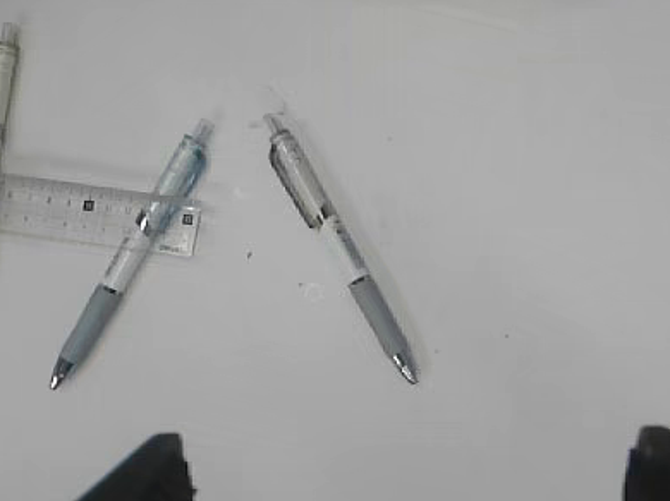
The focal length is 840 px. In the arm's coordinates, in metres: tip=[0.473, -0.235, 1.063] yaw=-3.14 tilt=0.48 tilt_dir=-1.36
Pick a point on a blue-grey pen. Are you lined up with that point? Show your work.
Blue-grey pen: at (188, 163)
Spot straight below the gripper: (455, 353)
Offset right in the image ≈ -0.130 m
Offset up in the image ≈ 0.094 m
Image right, in the arm's axes = (cos(yaw), sin(yaw)) = (cos(-3.14), sin(-3.14)) = (-1.000, -0.002)
Image up, in the arm's axes = (-sin(yaw), cos(yaw)) = (0.002, -1.000)
Move = offset right × image right + offset up × image up = -0.130 × (-1.000, -0.002) + 0.094 × (0.002, -1.000) = (0.130, -0.094) m
Target = tip + move = (0.473, -0.235) + (0.130, -0.094) = (0.603, -0.329) m
Length of the move = √(0.130² + (-0.094)²) = 0.160 m
Lined up (within 0.02 m)? 0.160 ≥ 0.02, so no
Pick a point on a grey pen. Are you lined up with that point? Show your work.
Grey pen: at (294, 169)
Spot straight below the gripper: (455, 353)
Offset right in the image ≈ -0.077 m
Offset up in the image ≈ 0.090 m
Image right, in the arm's axes = (cos(yaw), sin(yaw)) = (cos(-3.14), sin(-3.14)) = (-1.000, -0.002)
Image up, in the arm's axes = (-sin(yaw), cos(yaw)) = (0.002, -1.000)
Move = offset right × image right + offset up × image up = -0.077 × (-1.000, -0.002) + 0.090 × (0.002, -1.000) = (0.077, -0.090) m
Target = tip + move = (0.473, -0.235) + (0.077, -0.090) = (0.550, -0.325) m
Length of the move = √(0.077² + (-0.090)²) = 0.118 m
Lined up (within 0.02 m)? 0.118 ≥ 0.02, so no
